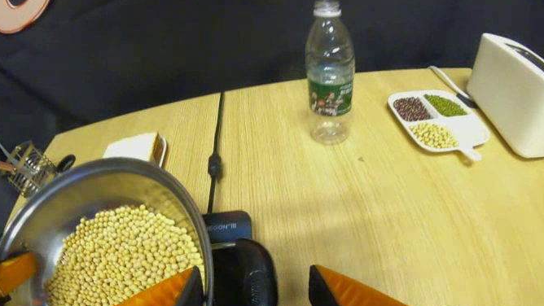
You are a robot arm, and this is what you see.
So how far away from us is the bottle at pixel <330, 69> in this picture? Tell me briefly. Approximately 26.1 cm.
Can you estimate how far the wooden table at pixel <422, 228> is from the bottle at pixel <330, 69>? Tell me briefly. Straight line: 21.5 cm.
Can you estimate how far the spot at pixel <364, 207> is from the spot at pixel <384, 174>? Answer in a sentence. It's about 6.0 cm.
Which has the larger depth value, the wooden table at pixel <422, 228> or the spot at pixel <381, 132>? Answer in a sentence. It's the spot at pixel <381, 132>.
Check whether the distance from the camera to the spot at pixel <364, 207> is below 10 cm. no
Compare the depth of the spot at pixel <384, 174> and the spot at pixel <68, 209>. Which is farther? Tell me briefly. The spot at pixel <384, 174>, I'd say.
